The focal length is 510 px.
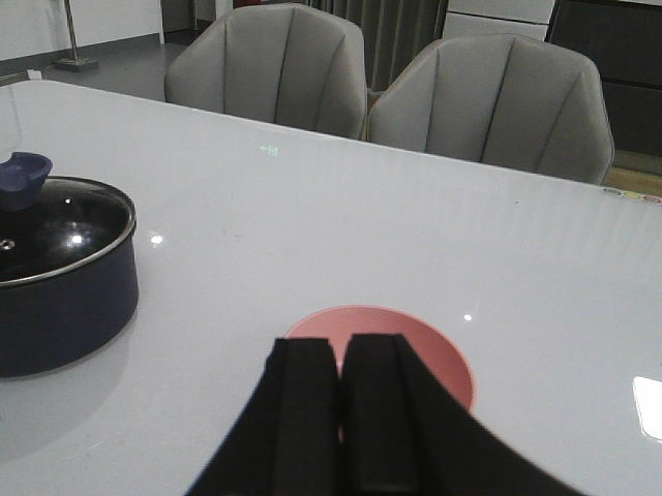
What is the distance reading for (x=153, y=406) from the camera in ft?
1.222

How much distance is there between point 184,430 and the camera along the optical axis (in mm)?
357

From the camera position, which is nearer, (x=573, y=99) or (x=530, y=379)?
(x=530, y=379)

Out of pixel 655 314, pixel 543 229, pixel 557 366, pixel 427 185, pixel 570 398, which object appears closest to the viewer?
pixel 570 398

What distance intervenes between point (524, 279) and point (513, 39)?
73.8cm

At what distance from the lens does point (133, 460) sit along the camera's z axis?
1.095 ft

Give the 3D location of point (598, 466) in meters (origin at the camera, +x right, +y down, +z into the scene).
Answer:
(0.189, 0.161, 0.359)

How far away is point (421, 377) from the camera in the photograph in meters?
0.093

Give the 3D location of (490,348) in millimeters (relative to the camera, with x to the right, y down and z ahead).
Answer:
(146, 101, 458)

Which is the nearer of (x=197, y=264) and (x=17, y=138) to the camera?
(x=197, y=264)

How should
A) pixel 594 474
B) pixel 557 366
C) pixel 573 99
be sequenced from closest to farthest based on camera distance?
pixel 594 474 < pixel 557 366 < pixel 573 99

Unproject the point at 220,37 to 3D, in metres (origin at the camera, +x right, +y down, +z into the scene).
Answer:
(-0.251, -0.464, 1.198)

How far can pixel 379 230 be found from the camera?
2.073 ft

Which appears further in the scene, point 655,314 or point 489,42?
point 489,42

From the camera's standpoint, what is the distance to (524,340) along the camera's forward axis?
472 mm

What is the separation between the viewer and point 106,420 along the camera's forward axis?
359 millimetres

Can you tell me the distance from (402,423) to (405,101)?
3.499 ft

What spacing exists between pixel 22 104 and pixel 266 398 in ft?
3.445

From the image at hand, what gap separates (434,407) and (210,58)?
122.9cm

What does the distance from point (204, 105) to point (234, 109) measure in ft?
0.235

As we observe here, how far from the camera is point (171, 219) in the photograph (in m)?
0.615

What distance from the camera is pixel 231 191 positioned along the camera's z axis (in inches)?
27.40

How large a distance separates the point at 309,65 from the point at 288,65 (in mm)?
64
